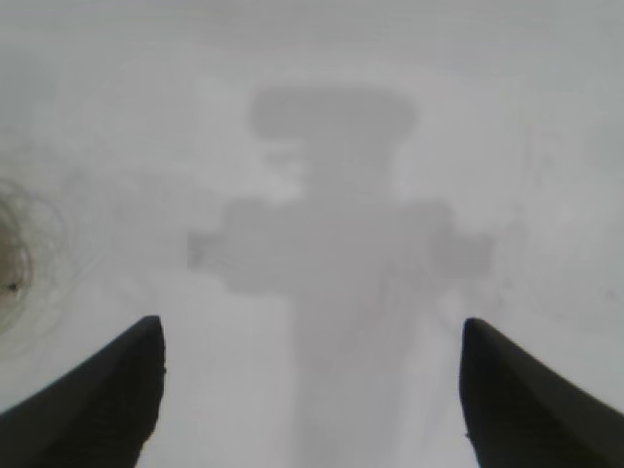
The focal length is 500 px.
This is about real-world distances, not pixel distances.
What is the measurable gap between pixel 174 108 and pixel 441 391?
23.0 centimetres

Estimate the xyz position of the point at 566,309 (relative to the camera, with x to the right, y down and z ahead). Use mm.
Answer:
(148, 51, 297)

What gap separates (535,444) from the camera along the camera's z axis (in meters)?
0.08

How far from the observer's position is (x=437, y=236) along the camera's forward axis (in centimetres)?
29.3

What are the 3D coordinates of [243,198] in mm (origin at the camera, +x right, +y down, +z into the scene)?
(-42, -15, 293)

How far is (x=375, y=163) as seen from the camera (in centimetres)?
28.8

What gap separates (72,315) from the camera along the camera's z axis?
0.30 metres

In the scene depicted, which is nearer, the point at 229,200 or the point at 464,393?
the point at 464,393

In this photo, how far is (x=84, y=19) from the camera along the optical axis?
28.1 centimetres

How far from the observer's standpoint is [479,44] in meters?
0.28

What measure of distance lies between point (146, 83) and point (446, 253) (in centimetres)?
19.8

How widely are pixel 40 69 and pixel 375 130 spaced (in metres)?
0.19

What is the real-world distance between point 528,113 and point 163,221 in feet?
0.72

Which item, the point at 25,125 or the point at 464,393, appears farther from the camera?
the point at 25,125

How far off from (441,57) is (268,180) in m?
0.12

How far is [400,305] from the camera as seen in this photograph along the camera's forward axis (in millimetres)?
299

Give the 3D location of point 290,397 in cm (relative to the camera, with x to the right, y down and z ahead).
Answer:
(-1.5, 10.7, 30.8)

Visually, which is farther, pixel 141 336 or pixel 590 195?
pixel 590 195

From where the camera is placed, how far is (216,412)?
1.019 feet

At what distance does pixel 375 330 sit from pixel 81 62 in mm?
229

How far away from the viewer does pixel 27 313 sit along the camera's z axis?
0.944 feet
